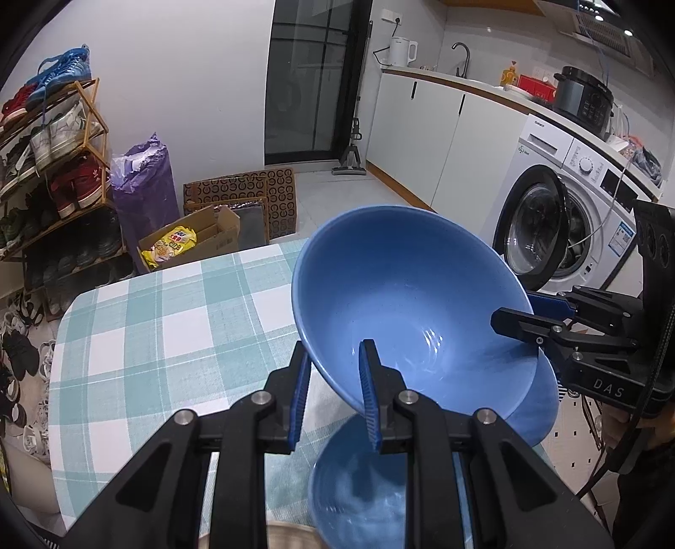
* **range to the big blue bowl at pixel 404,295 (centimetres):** 22
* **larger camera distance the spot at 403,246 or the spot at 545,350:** spot at 403,246
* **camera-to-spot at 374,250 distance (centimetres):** 20
